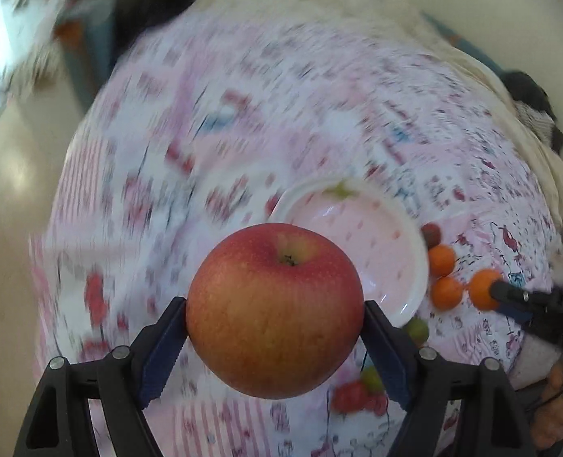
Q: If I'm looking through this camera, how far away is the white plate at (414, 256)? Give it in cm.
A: The white plate at (414, 256) sits about 28.3 cm away.
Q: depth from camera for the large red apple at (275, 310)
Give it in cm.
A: Close to 8.1 cm.
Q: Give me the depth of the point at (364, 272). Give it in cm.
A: Somewhere near 27.8 cm.
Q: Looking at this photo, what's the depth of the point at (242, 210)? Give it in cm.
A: Approximately 27.4 cm.
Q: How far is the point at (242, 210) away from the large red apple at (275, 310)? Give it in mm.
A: The distance is about 203 mm.
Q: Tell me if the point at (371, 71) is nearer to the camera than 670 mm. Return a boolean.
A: True
